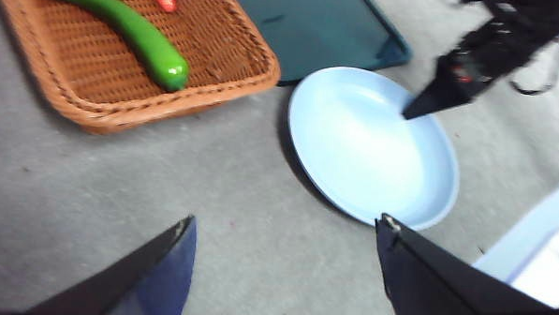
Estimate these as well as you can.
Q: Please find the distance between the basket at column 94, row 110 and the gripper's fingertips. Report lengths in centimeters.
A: about 20.7cm
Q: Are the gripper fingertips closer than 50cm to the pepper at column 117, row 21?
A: yes
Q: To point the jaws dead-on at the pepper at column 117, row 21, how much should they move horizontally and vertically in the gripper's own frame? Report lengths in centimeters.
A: left by 15.2cm and up by 4.0cm
